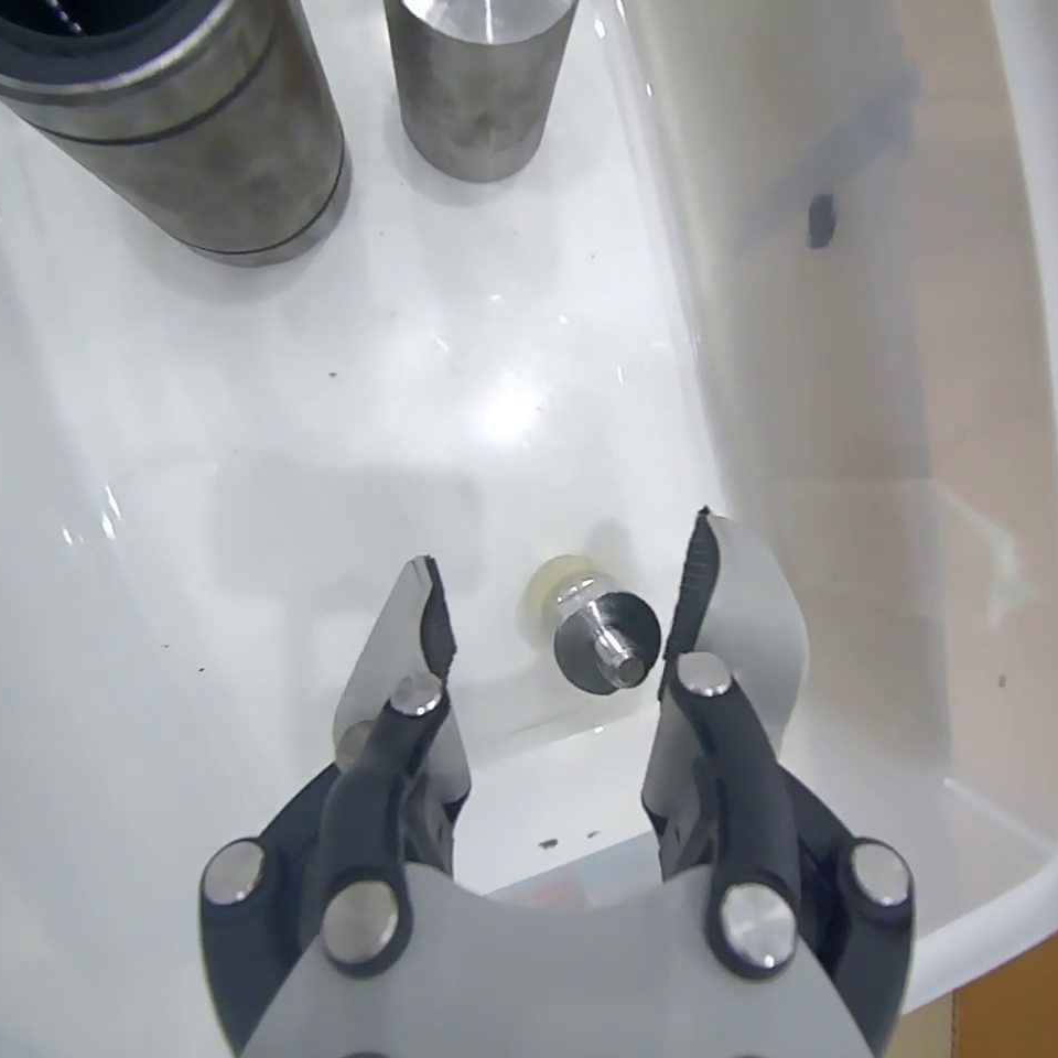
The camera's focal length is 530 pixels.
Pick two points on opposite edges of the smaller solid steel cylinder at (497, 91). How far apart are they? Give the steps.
Actual size ~ 3.4 cm
Edge pixels: (397, 91), (553, 91)
Size in the image = 553 - 397 = 156 px
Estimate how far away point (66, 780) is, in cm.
14.1
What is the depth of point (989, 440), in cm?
8.2
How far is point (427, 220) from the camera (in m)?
0.137
